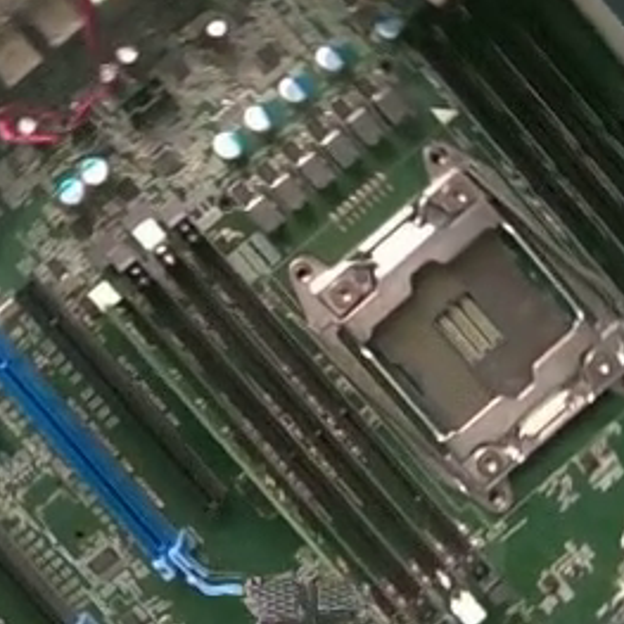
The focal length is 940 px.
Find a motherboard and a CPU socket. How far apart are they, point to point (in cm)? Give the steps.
Motherboard: pixel (368, 300), depth ≈ 28.7 cm
CPU socket: pixel (480, 323), depth ≈ 29.6 cm
Difference in the image plane ≈ 3.7 cm
Depth difference = 29.6 - 28.7 = 0.9 cm
Total distance = √(difference in the image plane² + depth difference²) = √(3.7² + 0.9²) = 3.8 cm
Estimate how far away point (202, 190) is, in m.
0.294
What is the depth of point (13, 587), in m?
0.289
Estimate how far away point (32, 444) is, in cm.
29.4
